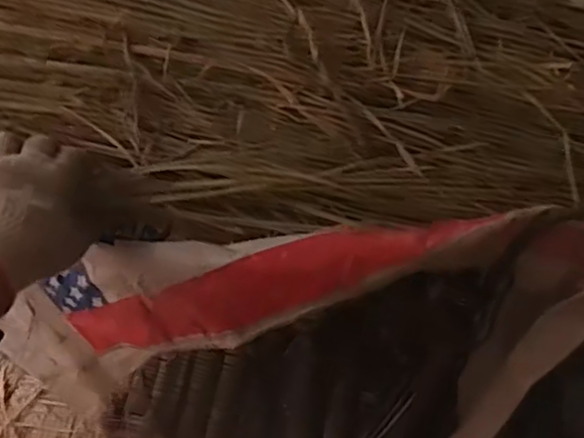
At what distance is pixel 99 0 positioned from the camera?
1.883ft

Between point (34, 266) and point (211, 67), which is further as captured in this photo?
point (211, 67)

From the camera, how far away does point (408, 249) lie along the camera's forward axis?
46.2 centimetres

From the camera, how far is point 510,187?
551mm

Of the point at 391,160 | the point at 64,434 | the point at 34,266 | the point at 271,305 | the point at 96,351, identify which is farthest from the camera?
the point at 64,434

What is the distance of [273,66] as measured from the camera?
1.848ft

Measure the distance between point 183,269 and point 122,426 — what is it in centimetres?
35.8

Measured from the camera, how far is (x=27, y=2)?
56.5cm

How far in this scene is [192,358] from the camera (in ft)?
2.713

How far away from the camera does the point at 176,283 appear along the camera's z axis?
0.501 metres

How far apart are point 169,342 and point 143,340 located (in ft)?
0.101

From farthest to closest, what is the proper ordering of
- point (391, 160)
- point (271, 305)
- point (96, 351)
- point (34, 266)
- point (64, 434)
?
1. point (64, 434)
2. point (96, 351)
3. point (391, 160)
4. point (271, 305)
5. point (34, 266)

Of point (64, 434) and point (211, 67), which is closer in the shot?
point (211, 67)

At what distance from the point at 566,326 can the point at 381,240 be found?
169 millimetres

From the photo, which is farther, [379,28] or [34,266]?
[379,28]

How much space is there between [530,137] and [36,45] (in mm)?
419

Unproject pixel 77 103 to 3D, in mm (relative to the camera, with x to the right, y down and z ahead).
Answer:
(-176, -90, 570)

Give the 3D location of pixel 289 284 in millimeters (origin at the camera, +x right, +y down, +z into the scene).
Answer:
(-1, 51, 482)

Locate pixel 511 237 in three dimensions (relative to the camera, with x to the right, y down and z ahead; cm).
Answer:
(15.9, 1.5, 46.8)

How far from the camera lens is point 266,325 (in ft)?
1.615

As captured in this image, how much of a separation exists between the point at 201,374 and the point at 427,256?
1.454 ft

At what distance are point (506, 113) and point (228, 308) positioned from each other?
291 mm

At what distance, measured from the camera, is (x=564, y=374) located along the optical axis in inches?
39.29
